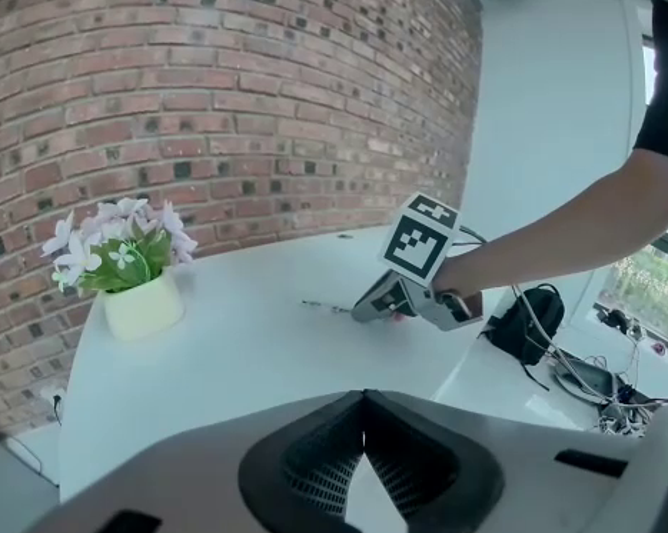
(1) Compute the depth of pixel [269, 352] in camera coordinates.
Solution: ~28 centimeters
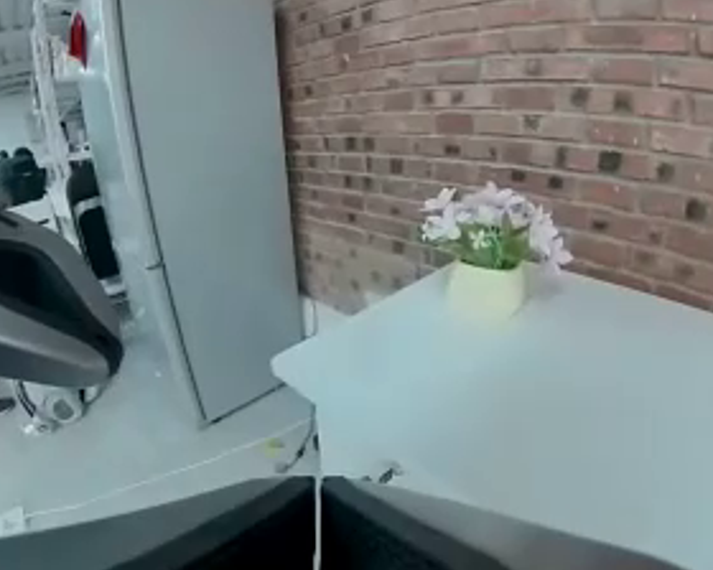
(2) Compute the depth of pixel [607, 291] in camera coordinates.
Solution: ~70 centimeters
